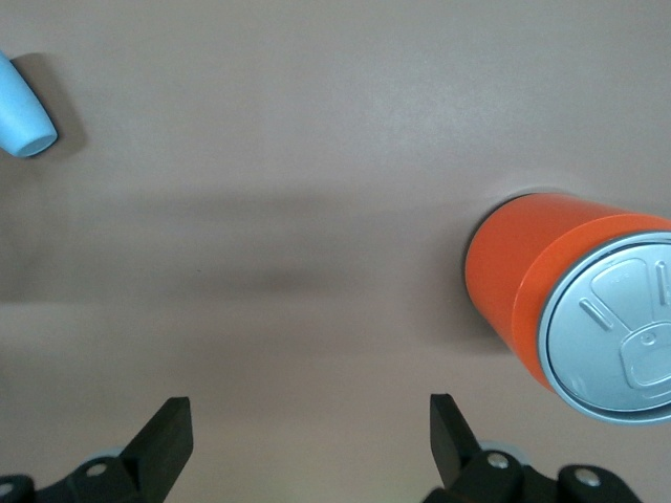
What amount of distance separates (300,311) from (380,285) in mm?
113

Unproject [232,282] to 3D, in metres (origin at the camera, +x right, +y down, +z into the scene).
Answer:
(-0.141, 0.039, 0.541)

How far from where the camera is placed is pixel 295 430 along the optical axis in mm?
594

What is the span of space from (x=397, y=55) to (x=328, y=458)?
21.98 inches

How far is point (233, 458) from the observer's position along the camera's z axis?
61.2 centimetres

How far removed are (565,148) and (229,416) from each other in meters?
0.575

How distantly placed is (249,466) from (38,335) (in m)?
0.362

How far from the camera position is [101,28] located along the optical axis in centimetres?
47.0

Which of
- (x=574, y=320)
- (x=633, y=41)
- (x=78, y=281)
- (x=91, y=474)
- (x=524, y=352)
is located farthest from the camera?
(x=78, y=281)

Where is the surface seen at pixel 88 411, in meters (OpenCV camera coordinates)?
(-0.375, 0.238, 0.604)

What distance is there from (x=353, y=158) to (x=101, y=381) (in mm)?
486

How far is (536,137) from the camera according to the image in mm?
475

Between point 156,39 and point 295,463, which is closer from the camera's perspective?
point 156,39

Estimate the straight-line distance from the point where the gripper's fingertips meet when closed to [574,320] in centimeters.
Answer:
25.2

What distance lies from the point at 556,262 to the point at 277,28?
0.386 meters

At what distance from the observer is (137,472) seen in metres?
0.114

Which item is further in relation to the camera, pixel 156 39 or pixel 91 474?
pixel 156 39

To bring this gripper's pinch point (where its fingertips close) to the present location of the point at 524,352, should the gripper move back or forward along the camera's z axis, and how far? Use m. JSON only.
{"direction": "forward", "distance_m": 0.191}

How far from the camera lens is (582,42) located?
1.470 feet

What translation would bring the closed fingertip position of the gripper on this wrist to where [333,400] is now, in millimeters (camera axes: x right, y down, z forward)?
(5, 151, 414)

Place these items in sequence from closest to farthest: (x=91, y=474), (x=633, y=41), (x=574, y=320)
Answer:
(x=91, y=474)
(x=574, y=320)
(x=633, y=41)

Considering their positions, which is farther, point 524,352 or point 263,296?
point 263,296

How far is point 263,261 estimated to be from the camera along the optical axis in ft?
1.742

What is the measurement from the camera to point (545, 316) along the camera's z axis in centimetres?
32.0

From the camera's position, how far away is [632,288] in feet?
1.014

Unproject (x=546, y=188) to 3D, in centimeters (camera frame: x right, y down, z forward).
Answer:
(25.3, -7.9, 48.9)

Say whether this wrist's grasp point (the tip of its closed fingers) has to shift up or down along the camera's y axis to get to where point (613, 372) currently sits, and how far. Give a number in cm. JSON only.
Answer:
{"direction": "down", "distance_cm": 3.8}
